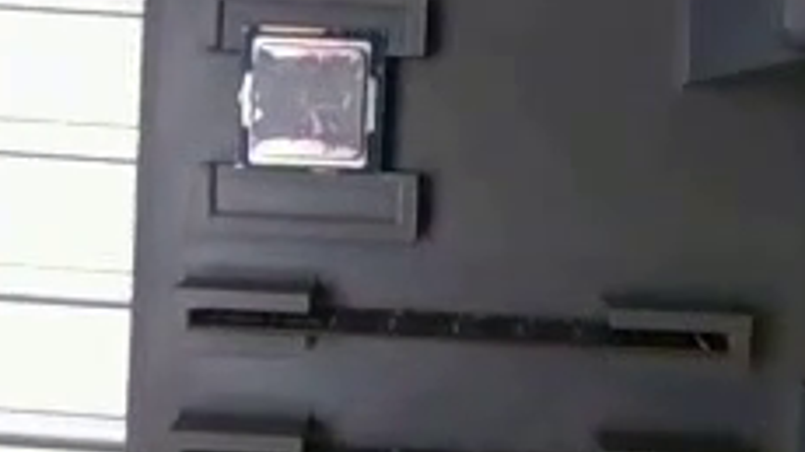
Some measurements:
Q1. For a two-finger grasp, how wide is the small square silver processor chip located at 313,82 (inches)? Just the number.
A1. 1.4

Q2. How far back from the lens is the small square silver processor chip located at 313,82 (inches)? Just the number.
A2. 13.8

